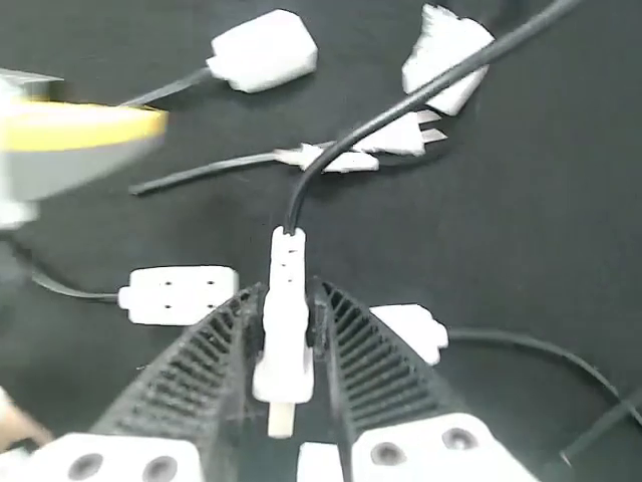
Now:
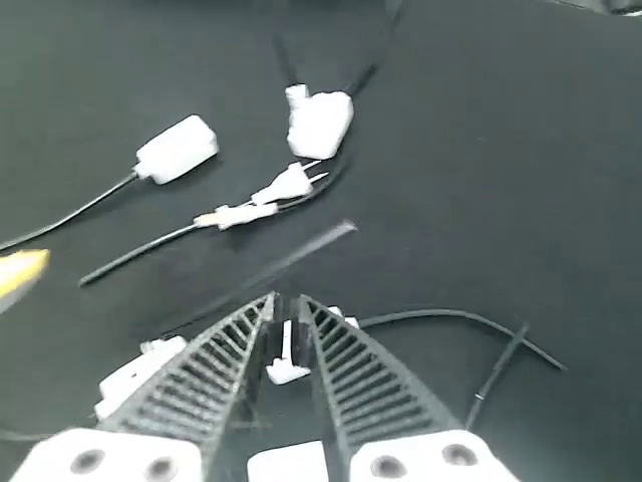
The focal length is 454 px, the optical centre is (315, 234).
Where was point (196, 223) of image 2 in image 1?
[275, 155]
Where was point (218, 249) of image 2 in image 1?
[295, 194]
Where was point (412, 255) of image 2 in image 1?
[524, 266]
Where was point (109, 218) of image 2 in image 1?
[174, 118]
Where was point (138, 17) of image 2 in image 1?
out of view
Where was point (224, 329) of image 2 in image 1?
on the gripper
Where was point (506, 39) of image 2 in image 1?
out of view
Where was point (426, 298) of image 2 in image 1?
[527, 322]
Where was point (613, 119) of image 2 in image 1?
out of view
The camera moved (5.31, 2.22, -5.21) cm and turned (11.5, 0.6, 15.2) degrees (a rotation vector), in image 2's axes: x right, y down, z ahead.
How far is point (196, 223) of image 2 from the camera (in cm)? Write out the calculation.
In image 1: (275, 155)
Lens distortion: small
Without the rotation = (275, 155) rotated by (-11.5, -0.6, -15.2) degrees = (264, 260)
Shift in x = 264 - 196 = 68 px
Pixels from centre = 264 - 315 = -51 px
Depth = (focal length · move right - pixels from centre · move ahead) / shift = (454 · 5.31 - (-51) · (-5.21)) / 68 = (2410.74 - 265.71) / 68 = 2145.03 / 68 = 31.5 cm
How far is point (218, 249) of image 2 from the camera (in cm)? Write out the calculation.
In image 1: (295, 194)
Lens distortion: small
Without the rotation = (295, 194) rotated by (-11.5, -0.6, -15.2) degrees = (292, 292)
Shift in x = 292 - 218 = 74 px
Pixels from centre = 292 - 315 = -23 px
Depth = (focal length · move right - pixels from centre · move ahead) / shift = (454 · 5.31 - (-23) · (-5.21)) / 74 = (2410.74 - 119.83) / 74 = 2290.91 / 74 = 31.0 cm
